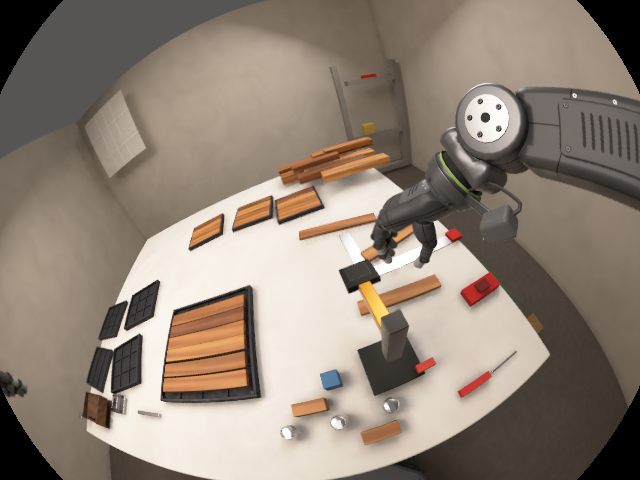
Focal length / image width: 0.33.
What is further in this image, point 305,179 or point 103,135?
point 103,135

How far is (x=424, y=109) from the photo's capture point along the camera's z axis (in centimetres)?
196.1

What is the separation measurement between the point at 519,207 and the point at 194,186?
319.7 centimetres

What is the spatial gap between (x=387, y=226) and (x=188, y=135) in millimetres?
2910

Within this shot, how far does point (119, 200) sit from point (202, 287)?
119.84 inches

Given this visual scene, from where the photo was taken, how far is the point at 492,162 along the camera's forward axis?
0.118 metres

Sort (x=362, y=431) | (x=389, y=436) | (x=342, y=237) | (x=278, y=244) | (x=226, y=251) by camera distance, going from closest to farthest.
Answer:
(x=389, y=436) → (x=362, y=431) → (x=342, y=237) → (x=278, y=244) → (x=226, y=251)

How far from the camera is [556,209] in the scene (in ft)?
2.744

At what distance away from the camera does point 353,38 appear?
180.8 centimetres

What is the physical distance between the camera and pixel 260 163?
2.641 meters

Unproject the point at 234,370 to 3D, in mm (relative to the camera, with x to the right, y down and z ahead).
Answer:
(-269, 410, 542)

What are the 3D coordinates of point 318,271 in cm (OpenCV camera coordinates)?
(-0.6, 12.0, 80.0)

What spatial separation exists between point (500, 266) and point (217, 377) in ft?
6.419

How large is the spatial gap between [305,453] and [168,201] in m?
3.324

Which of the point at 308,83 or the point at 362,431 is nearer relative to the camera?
the point at 362,431

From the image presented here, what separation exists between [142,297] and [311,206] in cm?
118.9

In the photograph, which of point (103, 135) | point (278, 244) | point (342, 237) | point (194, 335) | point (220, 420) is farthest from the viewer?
point (103, 135)

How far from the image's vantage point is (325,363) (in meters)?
0.531

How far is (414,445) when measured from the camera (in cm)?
29.5

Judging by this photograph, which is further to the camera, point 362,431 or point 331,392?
point 331,392

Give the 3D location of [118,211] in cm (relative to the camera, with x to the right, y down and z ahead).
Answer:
(-316.3, -44.7, 223.6)

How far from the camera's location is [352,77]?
216.5 cm

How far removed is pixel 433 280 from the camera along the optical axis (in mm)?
613
